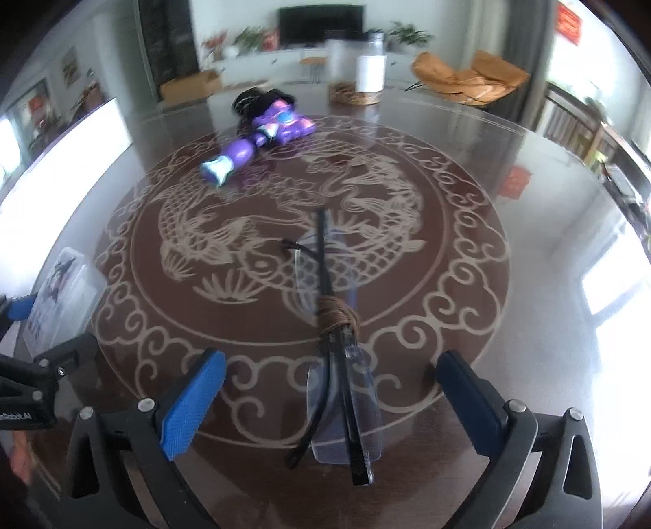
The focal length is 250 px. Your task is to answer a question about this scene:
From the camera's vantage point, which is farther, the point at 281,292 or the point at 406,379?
the point at 281,292

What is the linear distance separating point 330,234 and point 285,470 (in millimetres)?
136

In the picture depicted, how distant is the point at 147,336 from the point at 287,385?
0.09m

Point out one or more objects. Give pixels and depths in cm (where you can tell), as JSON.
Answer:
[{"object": "tall clear jar", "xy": [358, 69]}, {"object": "purple toy", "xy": [261, 134], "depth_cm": 19.9}]

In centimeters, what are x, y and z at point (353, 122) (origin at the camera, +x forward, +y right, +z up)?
(26.0, 3.0, 19.1)

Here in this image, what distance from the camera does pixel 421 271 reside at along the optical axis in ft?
0.47

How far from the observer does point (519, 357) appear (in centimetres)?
11.2

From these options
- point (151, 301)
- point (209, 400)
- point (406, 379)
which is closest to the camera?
point (209, 400)

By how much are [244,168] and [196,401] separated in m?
0.20

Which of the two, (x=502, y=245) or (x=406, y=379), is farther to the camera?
(x=502, y=245)

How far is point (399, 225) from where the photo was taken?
0.16 meters

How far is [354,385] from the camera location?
0.360 ft

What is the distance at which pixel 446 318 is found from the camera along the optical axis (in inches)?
5.02

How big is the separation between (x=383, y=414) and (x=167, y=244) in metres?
0.18

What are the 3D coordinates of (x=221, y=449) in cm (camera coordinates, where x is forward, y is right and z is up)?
(9.0, -5.1, -8.0)

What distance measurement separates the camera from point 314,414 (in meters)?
0.10

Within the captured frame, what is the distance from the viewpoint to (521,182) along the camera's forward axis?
211 millimetres

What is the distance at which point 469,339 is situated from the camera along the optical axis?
12.0 centimetres
